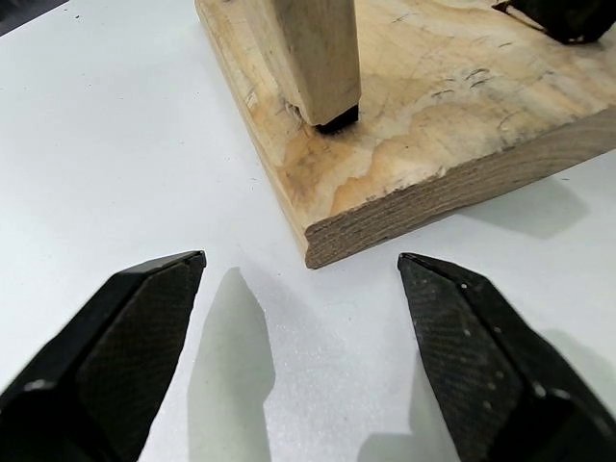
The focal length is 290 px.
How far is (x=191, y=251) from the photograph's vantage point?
89 mm

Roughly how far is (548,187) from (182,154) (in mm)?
166

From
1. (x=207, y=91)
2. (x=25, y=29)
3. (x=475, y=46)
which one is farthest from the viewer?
(x=25, y=29)

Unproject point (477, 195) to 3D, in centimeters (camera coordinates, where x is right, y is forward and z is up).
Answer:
(6.4, 11.0, 1.9)

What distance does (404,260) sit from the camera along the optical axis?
0.082 m

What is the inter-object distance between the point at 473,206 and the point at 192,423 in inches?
4.93

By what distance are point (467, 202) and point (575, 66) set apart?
0.215 feet

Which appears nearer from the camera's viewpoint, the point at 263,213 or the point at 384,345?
the point at 384,345

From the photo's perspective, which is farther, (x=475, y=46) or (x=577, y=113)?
(x=475, y=46)

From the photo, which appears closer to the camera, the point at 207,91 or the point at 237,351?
the point at 237,351

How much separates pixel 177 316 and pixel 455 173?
0.316 feet

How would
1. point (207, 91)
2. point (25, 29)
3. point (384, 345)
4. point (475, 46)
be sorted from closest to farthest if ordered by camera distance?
1. point (384, 345)
2. point (475, 46)
3. point (207, 91)
4. point (25, 29)

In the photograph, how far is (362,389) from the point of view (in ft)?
0.298

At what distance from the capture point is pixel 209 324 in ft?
0.350

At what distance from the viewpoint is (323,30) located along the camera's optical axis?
7.3cm

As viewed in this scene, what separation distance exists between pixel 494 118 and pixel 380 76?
1.73 inches

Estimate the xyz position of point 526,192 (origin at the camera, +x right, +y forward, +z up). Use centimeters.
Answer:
(8.6, 11.5, 2.1)

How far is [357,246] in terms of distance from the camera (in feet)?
0.361

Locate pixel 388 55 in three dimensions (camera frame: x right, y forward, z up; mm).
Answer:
(33, 120, 78)

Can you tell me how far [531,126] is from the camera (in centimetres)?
9.7

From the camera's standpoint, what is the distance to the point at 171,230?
129 millimetres

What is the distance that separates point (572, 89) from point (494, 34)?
0.047 metres

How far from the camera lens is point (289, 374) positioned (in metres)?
0.096
